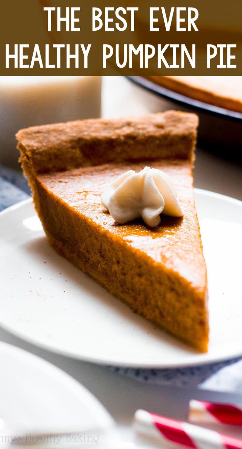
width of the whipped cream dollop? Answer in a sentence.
The real-world width of the whipped cream dollop is close to 3.2 centimetres.
